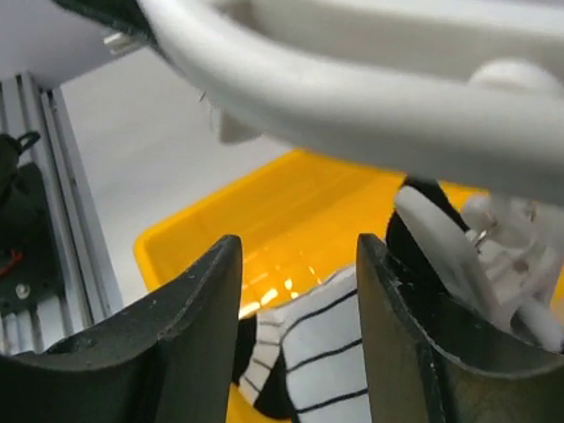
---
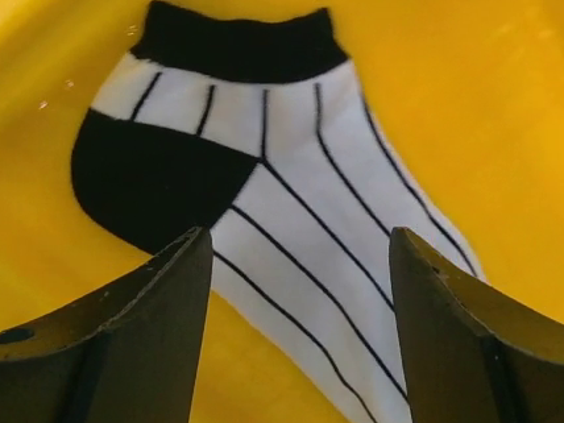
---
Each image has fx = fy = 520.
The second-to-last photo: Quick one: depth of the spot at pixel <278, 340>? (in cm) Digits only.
45.1
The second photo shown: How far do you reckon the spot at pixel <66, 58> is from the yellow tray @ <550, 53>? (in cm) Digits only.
15.7
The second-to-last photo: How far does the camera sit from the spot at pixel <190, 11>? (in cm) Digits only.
6.5
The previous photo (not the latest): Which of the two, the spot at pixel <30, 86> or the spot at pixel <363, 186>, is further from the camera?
spot at pixel <30, 86>
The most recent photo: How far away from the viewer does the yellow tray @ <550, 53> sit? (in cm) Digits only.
17.3
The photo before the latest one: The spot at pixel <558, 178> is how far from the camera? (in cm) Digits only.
5.2
